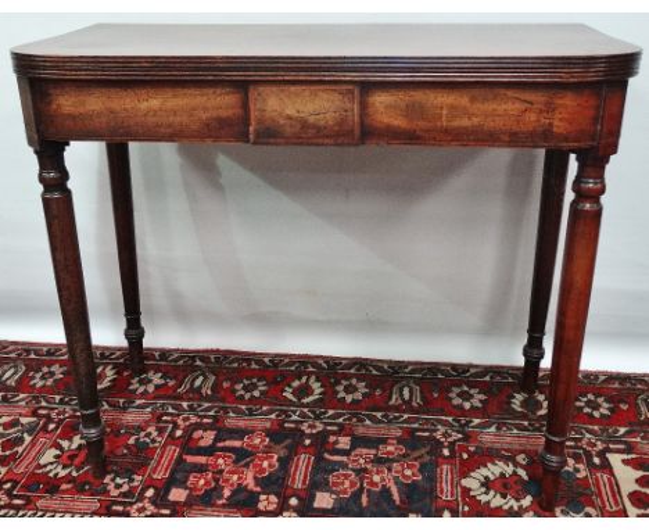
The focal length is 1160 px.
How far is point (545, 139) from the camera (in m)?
1.67
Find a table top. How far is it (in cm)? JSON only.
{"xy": [333, 52], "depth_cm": 169.0}
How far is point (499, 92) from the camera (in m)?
1.66
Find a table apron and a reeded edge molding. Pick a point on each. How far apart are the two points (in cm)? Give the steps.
Table apron: at (321, 113), depth ≈ 168.9 cm
Reeded edge molding: at (339, 68), depth ≈ 165.7 cm
Difference in the image plane ≈ 6.5 cm
Depth difference = 168.9 - 165.7 = 3.2 cm
Total distance = √(difference in the image plane² + depth difference²) = √(6.5² + 3.2²) = 7.2 cm
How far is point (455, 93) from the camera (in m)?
1.66
